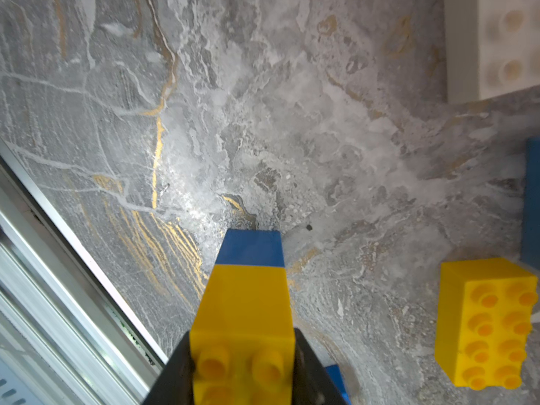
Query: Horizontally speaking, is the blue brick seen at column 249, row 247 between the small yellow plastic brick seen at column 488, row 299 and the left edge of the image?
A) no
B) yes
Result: B)
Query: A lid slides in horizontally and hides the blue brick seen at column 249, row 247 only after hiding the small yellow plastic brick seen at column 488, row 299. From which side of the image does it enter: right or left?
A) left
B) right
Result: B)
